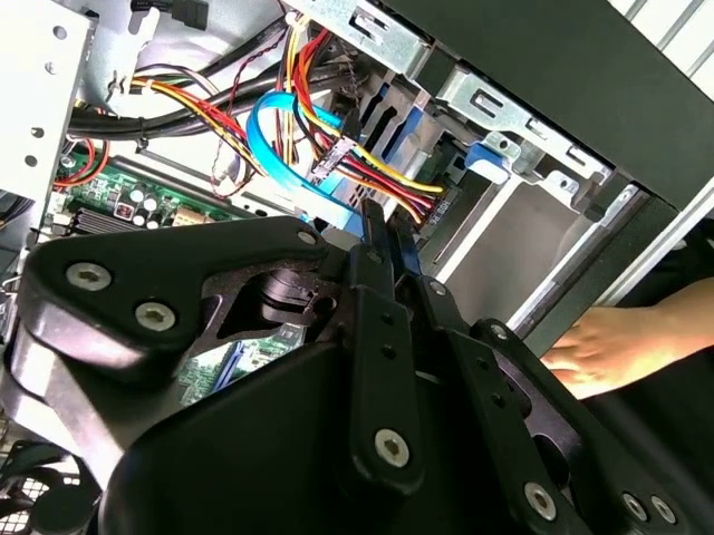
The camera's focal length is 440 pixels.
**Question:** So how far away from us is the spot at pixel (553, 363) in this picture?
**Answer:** about 43.6cm

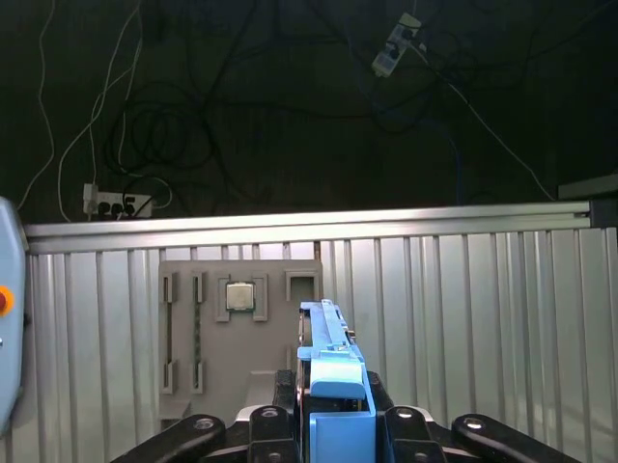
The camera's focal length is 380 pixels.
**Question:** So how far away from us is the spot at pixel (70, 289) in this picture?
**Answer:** about 48.1cm

